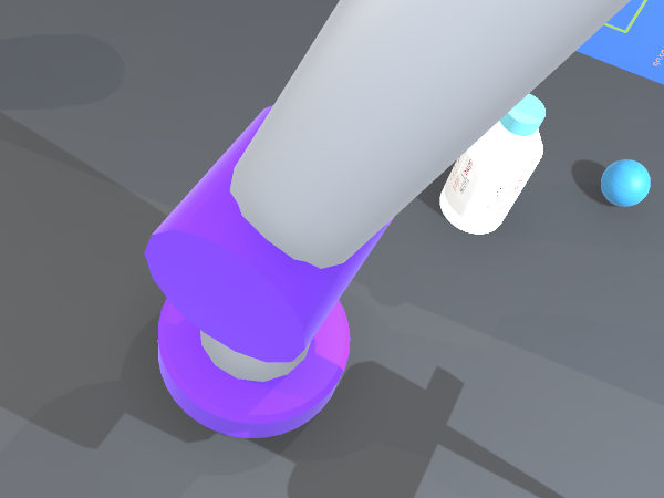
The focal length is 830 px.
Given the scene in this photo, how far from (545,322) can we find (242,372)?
24.8 centimetres

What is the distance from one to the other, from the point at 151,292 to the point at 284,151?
0.28 meters

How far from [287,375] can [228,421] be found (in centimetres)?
4.7

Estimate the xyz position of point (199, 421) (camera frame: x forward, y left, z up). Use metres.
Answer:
(0.543, 0.086, -0.112)

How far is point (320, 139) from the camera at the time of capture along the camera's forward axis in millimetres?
326

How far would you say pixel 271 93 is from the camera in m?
0.72

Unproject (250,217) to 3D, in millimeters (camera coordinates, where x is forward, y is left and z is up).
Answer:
(394, 38, 15)

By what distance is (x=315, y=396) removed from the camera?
53.7cm

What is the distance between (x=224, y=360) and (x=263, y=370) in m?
0.03

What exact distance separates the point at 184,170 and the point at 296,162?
329mm

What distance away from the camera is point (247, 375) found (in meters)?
0.53

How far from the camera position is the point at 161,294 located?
0.59 meters

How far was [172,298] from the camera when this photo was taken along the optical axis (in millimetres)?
457

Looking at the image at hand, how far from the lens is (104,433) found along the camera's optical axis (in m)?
0.54

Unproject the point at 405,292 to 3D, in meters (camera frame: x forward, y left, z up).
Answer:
(0.632, -0.056, -0.033)

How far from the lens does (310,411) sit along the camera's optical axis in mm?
541

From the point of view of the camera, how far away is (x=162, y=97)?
69.2 centimetres
